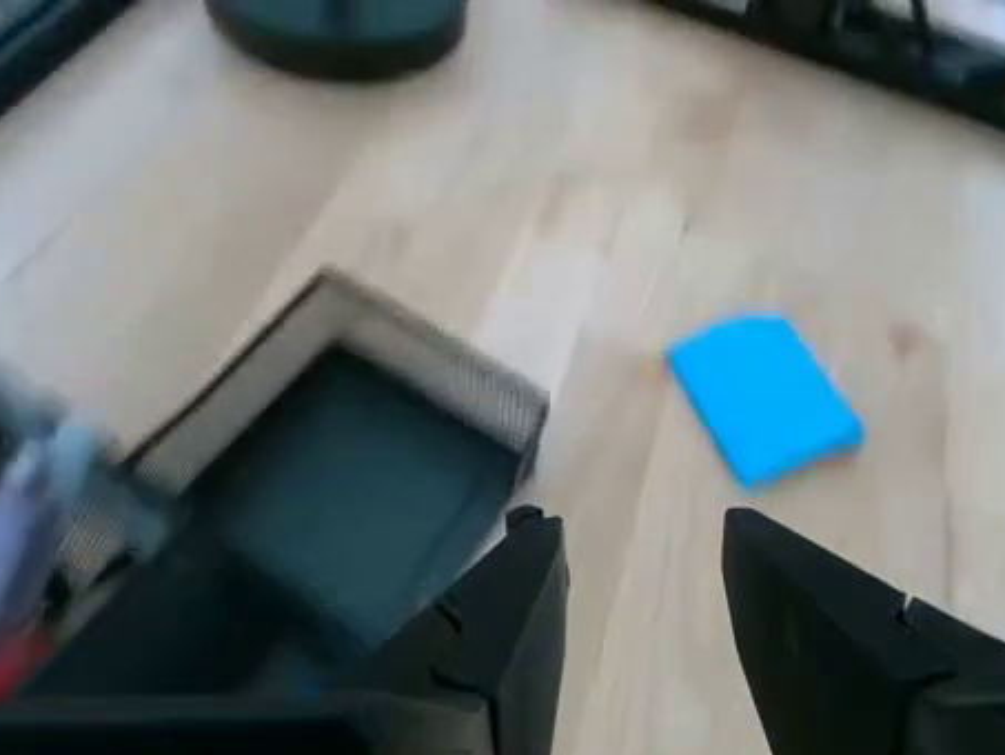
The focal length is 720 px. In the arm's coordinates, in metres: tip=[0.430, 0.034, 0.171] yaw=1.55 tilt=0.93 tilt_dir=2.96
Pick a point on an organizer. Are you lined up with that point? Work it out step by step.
Organizer: at (336, 476)
Going straight down, the gripper lands at: (498, 720)
Gap right in the image: about -0.071 m
Gap up in the image: about 0.087 m
Image right, in the arm's axes = (cos(yaw), sin(yaw)) = (cos(1.55), sin(1.55)) = (0.021, 1.000)
Image up, in the arm's axes = (-sin(yaw), cos(yaw)) = (-1.000, 0.021)
Move = gap right * image right + gap up * image up = -0.071 * (0.021, 1.000) + 0.087 * (-1.000, 0.021) = (-0.088, -0.069) m
Target = tip + move = (0.430, 0.034) + (-0.088, -0.069) = (0.342, -0.035) m
Distance to move = sqrt((-0.088)^2 + (-0.069)^2) = 0.112 m
Lined up (within 0.02 m)? 0.112 >= 0.02, so no
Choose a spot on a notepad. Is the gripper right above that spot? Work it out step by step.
Notepad: at (762, 396)
Going straight down, the gripper lands at: (498, 720)
Gap right in the image: about 0.113 m
Gap up in the image: about 0.143 m
Image right, in the arm's axes = (cos(yaw), sin(yaw)) = (cos(1.55), sin(1.55)) = (0.021, 1.000)
Image up, in the arm's axes = (-sin(yaw), cos(yaw)) = (-1.000, 0.021)
Move = gap right * image right + gap up * image up = 0.113 * (0.021, 1.000) + 0.143 * (-1.000, 0.021) = (-0.141, 0.116) m
Target = tip + move = (0.430, 0.034) + (-0.141, 0.116) = (0.289, 0.150) m
Distance to move = sqrt((-0.141)^2 + 0.116^2) = 0.183 m
Lined up (within 0.02 m)? 0.183 >= 0.02, so no
